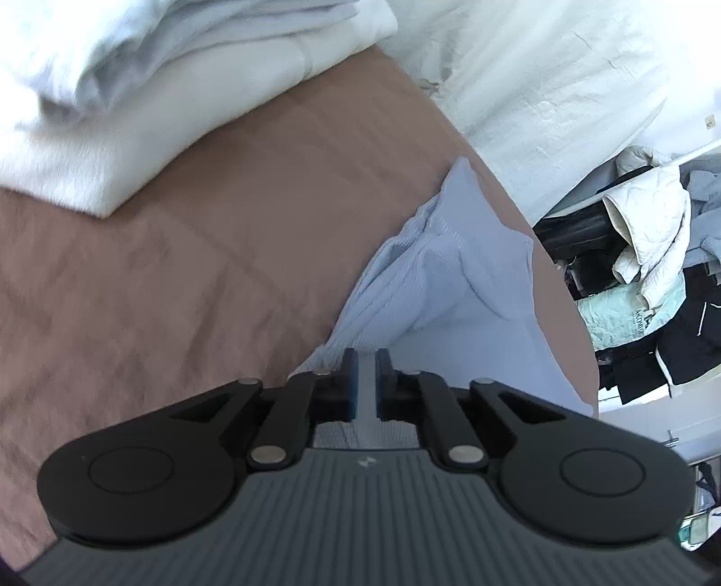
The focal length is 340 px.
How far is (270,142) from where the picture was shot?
0.219 m

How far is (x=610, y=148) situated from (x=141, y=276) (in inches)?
40.63

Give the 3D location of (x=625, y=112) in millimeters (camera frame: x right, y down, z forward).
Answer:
(693, -471, 596)

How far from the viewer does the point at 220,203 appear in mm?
179

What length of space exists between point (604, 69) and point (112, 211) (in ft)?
3.082

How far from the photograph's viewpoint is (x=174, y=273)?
0.148 metres

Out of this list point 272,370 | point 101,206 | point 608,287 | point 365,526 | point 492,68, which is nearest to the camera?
point 365,526

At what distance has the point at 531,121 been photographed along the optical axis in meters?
0.659

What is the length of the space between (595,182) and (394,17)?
104.2 cm

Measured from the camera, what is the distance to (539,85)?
0.574 metres

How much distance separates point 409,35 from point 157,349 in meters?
0.695

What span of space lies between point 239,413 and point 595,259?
1249mm

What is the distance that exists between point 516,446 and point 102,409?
0.493ft

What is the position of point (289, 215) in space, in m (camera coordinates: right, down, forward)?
(-0.049, -0.049, 0.214)

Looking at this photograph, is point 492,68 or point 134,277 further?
point 492,68

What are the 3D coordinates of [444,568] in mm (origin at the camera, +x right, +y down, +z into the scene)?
(12, 40, 36)

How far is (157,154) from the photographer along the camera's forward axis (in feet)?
0.438

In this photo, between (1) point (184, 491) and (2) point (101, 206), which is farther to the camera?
(2) point (101, 206)

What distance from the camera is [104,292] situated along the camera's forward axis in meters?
0.118

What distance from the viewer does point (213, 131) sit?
0.600 feet

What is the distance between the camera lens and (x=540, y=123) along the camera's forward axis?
0.662 metres

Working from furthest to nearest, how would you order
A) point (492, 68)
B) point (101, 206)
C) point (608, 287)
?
point (608, 287)
point (492, 68)
point (101, 206)
